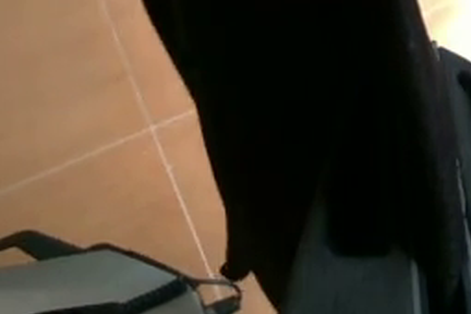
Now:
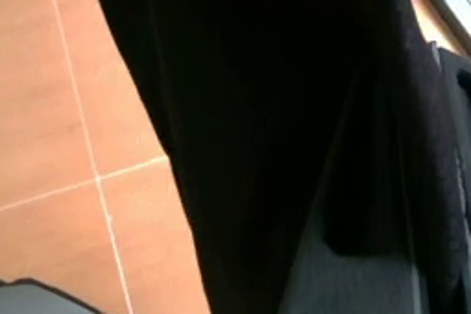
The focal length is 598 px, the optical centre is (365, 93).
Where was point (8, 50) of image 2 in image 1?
[40, 1]
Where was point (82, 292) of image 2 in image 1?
[156, 250]
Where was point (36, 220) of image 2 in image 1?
[97, 175]
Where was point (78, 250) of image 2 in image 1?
[144, 202]
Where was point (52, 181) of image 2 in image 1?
[107, 135]
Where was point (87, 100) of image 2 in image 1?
[129, 47]
